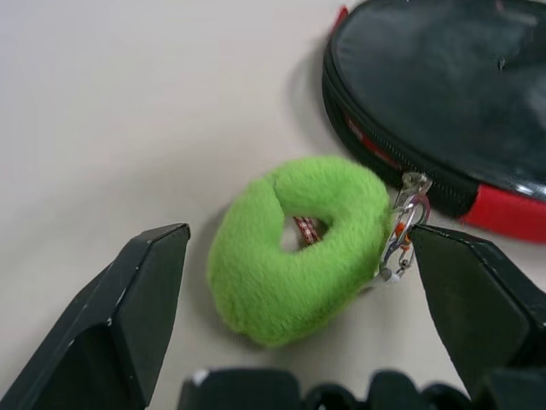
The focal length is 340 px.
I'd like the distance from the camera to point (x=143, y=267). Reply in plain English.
Approximately 6.9 cm.

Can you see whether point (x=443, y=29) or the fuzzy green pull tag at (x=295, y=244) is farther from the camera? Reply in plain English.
Point (x=443, y=29) is further.

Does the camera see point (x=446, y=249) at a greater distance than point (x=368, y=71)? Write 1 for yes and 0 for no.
0

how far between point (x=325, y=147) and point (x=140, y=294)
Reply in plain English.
About 12.8 cm apart.

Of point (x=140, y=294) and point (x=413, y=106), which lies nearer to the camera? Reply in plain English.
Point (x=140, y=294) is closest.

